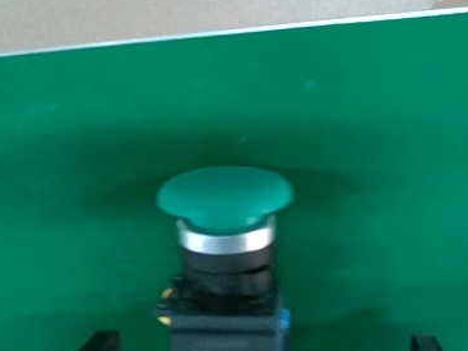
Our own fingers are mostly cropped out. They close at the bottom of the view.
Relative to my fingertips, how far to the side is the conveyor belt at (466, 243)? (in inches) right by 2.6 inches
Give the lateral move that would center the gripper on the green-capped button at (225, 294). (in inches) left by 0.5 inches
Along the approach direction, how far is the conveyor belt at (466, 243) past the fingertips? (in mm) 5 millimetres
